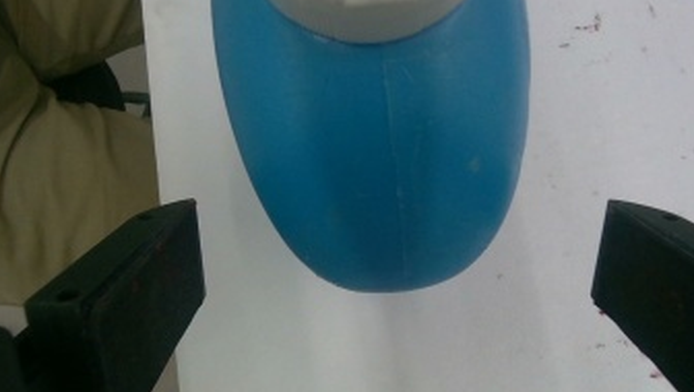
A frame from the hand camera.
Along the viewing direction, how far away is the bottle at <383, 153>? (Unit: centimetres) The depth is 6.4 centimetres.
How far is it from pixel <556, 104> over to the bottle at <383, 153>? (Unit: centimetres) It's about 20.2 centimetres.
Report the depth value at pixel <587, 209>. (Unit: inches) Roughly 8.8 inches.
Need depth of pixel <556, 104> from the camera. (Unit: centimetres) About 23.2 centimetres from the camera.
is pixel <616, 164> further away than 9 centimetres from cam Yes
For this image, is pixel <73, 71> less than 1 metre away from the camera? Yes
